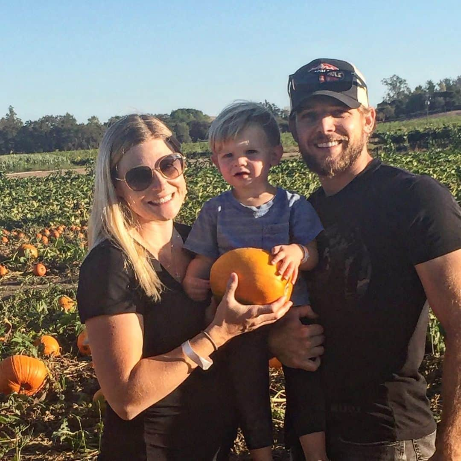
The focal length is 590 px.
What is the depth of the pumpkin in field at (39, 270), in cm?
952.3
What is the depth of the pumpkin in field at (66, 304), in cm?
703.1
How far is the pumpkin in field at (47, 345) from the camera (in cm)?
571.1
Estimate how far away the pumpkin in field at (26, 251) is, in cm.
1041.4
